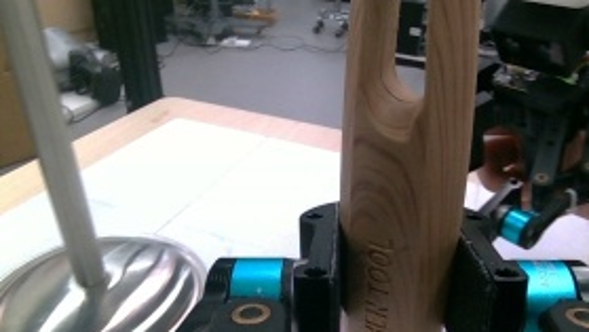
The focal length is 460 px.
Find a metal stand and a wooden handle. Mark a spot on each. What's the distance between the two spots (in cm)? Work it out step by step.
Metal stand: at (87, 309), depth: about 29.7 cm
Wooden handle: at (406, 130), depth: about 8.3 cm
Gap across the image: about 19.4 cm
Depth gap = 29.7 - 8.3 = 21.4 cm
Total distance = sqrt(gap across the image^2 + depth gap^2) = sqrt(19.4^2 + 21.4^2) = 28.9 cm
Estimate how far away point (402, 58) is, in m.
3.016
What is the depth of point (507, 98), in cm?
25.0
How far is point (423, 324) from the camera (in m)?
0.100
